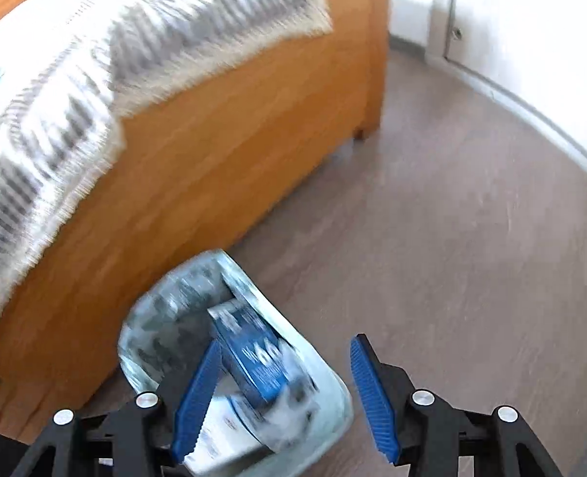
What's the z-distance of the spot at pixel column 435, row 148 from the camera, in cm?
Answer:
66.2 centimetres
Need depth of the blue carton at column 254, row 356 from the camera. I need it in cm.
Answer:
33.5 centimetres
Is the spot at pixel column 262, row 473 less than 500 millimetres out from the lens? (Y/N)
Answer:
Y
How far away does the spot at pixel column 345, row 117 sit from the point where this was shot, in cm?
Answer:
56.2 centimetres
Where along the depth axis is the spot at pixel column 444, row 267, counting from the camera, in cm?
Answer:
52.8 centimetres
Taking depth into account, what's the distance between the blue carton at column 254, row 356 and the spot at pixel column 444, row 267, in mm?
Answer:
400 millimetres
